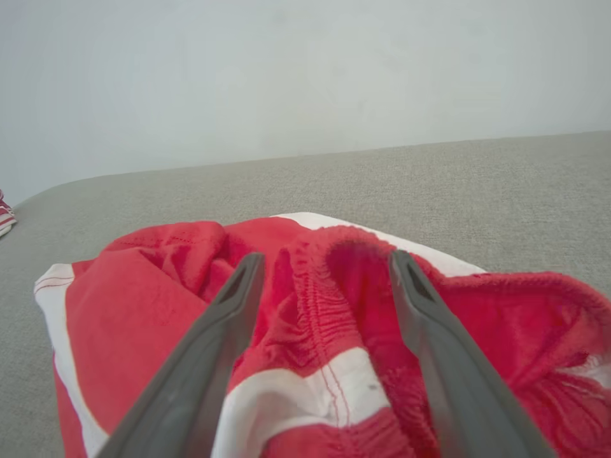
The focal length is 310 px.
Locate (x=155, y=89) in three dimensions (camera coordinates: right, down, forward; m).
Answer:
(-0.268, -0.251, 0.609)

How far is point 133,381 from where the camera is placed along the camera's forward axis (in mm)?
135

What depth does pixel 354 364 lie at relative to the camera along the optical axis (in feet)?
0.336

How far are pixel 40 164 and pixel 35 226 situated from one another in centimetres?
54.4

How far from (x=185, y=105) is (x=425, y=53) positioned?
0.420 meters

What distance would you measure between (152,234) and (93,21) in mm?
545

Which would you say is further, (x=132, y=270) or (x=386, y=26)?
(x=386, y=26)

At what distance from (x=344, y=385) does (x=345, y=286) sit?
0.126 feet

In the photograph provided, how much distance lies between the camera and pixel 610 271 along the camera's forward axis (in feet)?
0.505

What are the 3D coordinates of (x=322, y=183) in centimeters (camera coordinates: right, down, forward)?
(1.8, -4.5, 31.6)

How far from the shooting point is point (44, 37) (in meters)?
0.616

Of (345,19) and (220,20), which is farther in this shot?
(220,20)

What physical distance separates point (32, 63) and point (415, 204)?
0.801 metres

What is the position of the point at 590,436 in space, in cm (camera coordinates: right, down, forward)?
(10.5, 7.6, 9.5)

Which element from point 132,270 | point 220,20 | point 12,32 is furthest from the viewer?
point 12,32

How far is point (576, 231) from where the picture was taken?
182mm

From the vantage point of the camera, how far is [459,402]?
5.8 cm

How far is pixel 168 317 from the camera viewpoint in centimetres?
15.4

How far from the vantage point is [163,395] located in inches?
2.49

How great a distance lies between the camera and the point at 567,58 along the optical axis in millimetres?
383

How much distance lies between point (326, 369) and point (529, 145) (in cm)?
31.7

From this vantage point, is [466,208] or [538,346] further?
[466,208]

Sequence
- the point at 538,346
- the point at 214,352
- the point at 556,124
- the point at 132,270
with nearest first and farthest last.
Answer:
the point at 214,352
the point at 538,346
the point at 132,270
the point at 556,124
